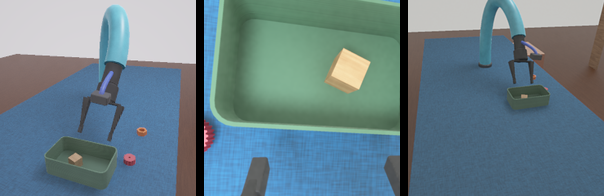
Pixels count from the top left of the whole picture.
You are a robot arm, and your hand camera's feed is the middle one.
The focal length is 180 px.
Is the block near (347, 71) right of the gripper or left of it?
Answer:
I'm going with right.
Is the bin near (300, 54) left or right of the robot hand?
Answer:
Pretty sure it's left.
What advance is still needed to bring the fingertips level with the bin near (300, 54)?
Answer:
Roughly 4.0in ahead of the tips.
